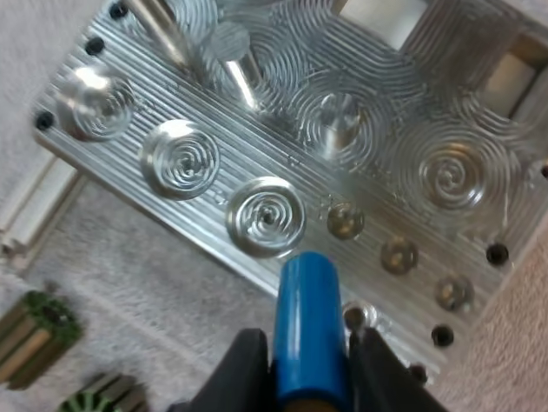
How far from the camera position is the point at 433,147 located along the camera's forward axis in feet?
0.86

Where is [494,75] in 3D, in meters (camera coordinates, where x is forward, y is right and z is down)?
(0.267, 0.110, -0.065)

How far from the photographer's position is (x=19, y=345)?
0.29m

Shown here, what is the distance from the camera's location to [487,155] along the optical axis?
260mm

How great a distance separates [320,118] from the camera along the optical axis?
10.57 inches

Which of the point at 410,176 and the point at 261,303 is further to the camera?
the point at 261,303

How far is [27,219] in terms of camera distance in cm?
33.4

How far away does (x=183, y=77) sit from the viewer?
0.27m

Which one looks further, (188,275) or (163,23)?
(188,275)

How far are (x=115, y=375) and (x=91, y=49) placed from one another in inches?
7.28

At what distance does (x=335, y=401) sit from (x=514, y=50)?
0.23 m

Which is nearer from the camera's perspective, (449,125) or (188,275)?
(449,125)

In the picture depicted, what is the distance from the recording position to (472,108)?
26.2 centimetres

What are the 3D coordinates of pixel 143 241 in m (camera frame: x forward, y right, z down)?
(0.334, -0.082, 0.022)

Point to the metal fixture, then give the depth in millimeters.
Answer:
[360,129], 270 millimeters

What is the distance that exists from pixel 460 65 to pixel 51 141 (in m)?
0.21

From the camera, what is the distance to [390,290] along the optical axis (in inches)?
10.22

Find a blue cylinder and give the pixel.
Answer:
(309, 324)

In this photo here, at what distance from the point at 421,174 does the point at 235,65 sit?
10.4 cm
